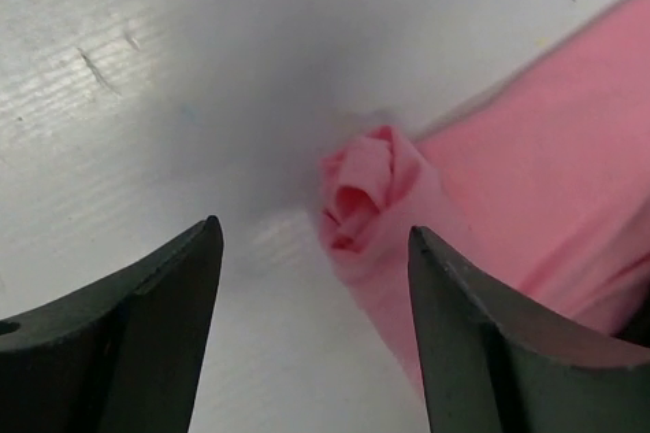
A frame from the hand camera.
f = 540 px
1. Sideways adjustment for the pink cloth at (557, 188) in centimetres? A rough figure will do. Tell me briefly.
It comes to 10 cm to the right.
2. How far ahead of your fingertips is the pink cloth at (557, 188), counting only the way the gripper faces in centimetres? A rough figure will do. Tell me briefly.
6 cm forward.
